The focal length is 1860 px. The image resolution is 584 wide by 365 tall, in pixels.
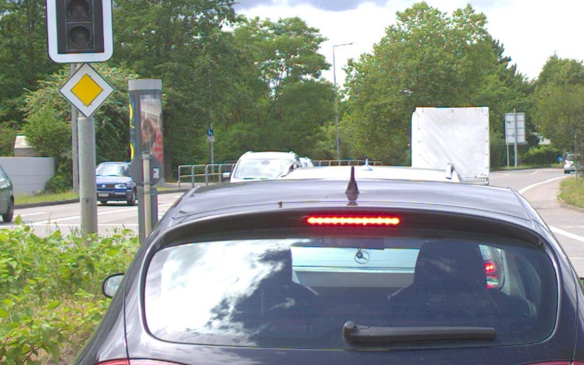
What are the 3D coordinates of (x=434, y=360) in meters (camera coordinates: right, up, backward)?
(0.36, -0.44, -4.67)

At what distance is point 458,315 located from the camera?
541 cm

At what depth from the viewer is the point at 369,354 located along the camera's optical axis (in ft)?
15.9

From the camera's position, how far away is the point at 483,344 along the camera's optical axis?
532cm

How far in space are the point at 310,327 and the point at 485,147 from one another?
50045 millimetres

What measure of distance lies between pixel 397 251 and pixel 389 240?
4 centimetres

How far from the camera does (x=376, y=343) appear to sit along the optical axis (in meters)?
5.36

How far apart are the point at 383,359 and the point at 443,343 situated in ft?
1.99

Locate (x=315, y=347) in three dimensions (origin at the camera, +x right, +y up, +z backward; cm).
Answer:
(7, -46, -528)

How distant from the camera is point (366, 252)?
503 cm

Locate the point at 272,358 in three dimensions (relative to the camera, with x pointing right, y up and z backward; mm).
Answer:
(-50, -460, -4908)

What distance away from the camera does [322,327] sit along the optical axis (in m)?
5.44

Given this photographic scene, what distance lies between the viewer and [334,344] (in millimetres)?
5422

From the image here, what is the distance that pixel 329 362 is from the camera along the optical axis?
4.79m

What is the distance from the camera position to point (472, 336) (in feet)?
17.4
